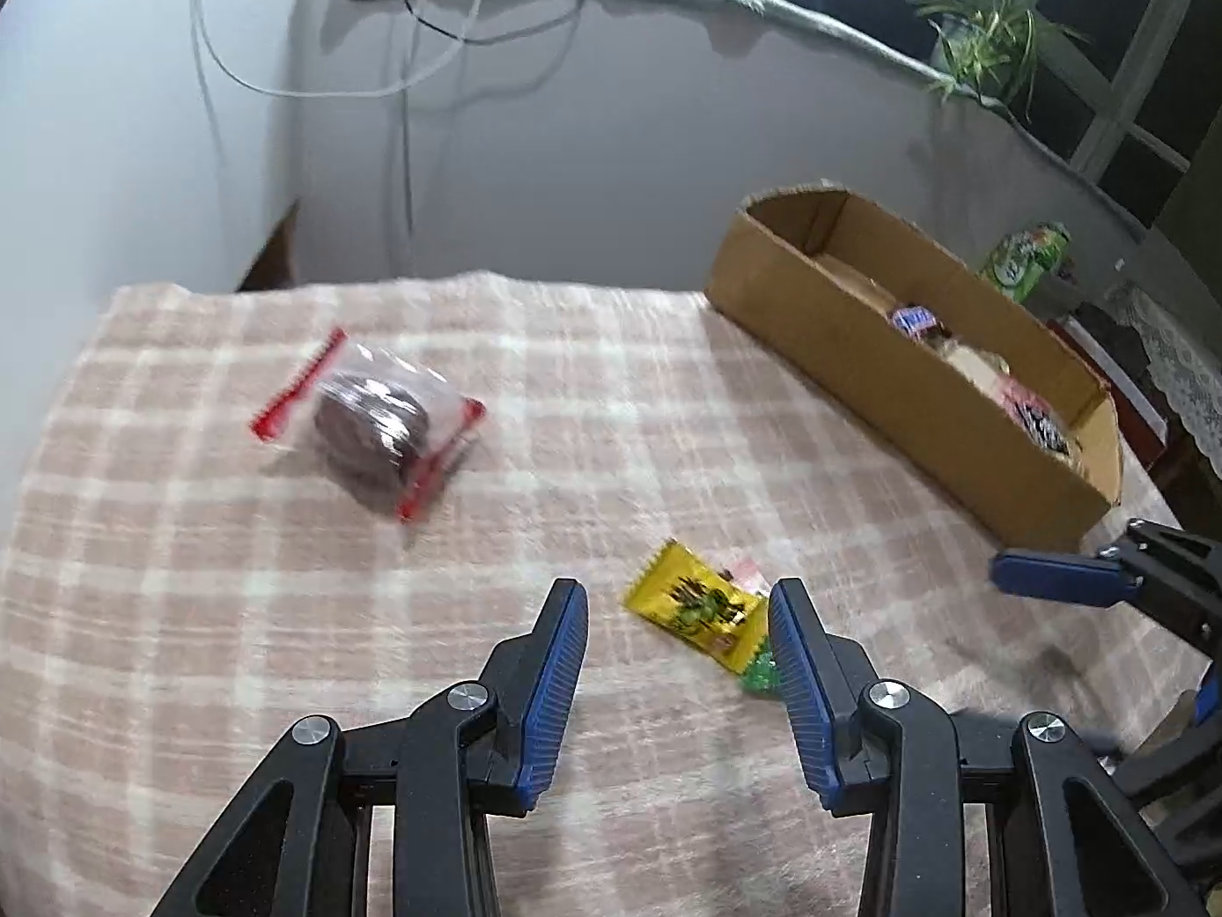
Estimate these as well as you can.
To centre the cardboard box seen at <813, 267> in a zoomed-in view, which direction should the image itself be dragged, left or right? left
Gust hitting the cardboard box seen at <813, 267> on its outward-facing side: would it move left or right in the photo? left
